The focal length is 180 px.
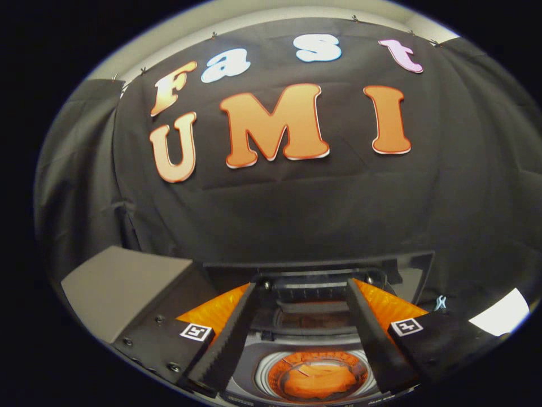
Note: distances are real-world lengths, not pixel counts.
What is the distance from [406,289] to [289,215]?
0.49m

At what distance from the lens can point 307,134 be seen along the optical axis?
0.56 metres

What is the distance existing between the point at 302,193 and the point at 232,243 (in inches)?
15.26

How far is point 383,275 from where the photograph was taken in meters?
0.21

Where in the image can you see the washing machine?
[313,331]

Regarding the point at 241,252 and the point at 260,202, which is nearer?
the point at 260,202

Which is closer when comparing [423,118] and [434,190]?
[423,118]

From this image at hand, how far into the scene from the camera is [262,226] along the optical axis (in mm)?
698

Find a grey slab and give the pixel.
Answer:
(121,285)

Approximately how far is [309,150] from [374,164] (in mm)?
237

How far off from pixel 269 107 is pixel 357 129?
0.32m

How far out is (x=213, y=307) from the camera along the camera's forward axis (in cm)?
10.2

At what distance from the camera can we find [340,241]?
64.8cm

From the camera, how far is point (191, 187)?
2.367 feet

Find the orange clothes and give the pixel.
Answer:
(314, 380)

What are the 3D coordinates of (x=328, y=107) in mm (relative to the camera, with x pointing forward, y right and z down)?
(519, 181, -384)

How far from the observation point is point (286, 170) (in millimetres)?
613

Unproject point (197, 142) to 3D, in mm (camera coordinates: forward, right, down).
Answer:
(656, -308, -280)

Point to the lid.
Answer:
[324, 271]

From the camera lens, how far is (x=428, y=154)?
474mm

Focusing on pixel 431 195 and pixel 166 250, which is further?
pixel 166 250
